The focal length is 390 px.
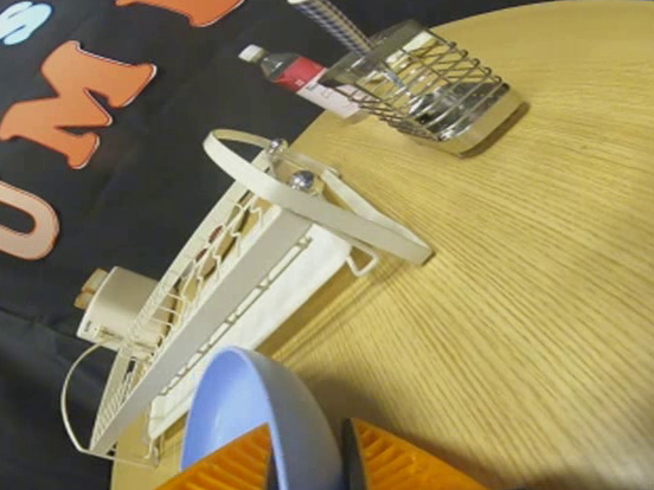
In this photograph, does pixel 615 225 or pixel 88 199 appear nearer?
pixel 615 225

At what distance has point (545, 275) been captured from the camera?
0.452 ft

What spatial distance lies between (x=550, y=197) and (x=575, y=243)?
0.04 m

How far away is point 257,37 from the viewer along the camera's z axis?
0.67 m

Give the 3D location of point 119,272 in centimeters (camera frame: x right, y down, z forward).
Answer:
(-43.1, 5.6, 72.6)

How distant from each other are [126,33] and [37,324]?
992mm

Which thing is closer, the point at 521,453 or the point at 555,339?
the point at 521,453

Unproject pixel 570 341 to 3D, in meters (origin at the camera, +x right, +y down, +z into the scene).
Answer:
(0.085, 0.035, 0.111)

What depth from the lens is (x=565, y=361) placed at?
0.354 ft

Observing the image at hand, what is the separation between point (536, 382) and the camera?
11.2 centimetres

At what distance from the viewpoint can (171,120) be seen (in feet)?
2.39

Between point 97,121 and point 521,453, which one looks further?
point 97,121

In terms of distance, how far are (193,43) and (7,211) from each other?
660 mm

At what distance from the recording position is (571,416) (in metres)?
0.09

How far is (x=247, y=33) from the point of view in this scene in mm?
662

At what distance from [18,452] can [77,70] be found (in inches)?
44.48

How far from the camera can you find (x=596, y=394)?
0.298 feet

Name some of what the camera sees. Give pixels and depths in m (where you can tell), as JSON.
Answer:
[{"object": "wire basket", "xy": [433, 88]}, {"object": "pale blue plate", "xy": [299, 453]}, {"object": "wooden table", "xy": [596, 265], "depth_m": 0.120}, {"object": "white dish rack", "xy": [241, 288]}, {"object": "small cream box", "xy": [116, 305], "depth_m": 0.627}, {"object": "red label", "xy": [300, 73], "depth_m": 0.446}]
